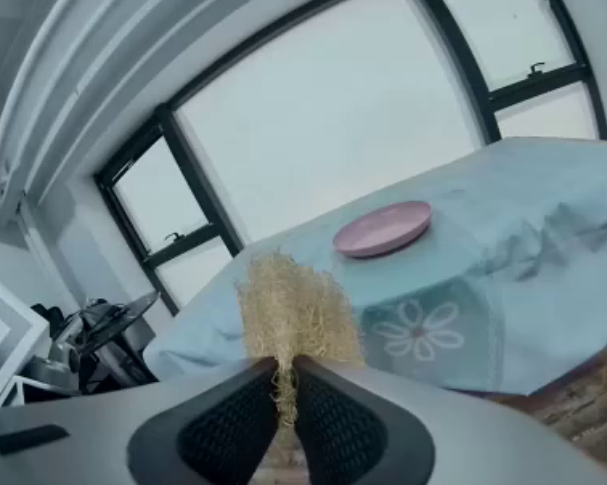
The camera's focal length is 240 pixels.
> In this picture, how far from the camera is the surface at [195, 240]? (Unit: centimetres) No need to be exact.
It's roughly 167 centimetres from the lens.
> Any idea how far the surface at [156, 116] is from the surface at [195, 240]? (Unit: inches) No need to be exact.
It comes to 35 inches.
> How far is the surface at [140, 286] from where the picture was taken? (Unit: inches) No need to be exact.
70 inches or so.
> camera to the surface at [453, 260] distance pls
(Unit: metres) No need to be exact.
It's about 0.35 metres away.
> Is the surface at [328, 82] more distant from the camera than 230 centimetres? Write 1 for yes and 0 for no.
0
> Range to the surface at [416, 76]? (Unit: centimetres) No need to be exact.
The depth is 107 centimetres.
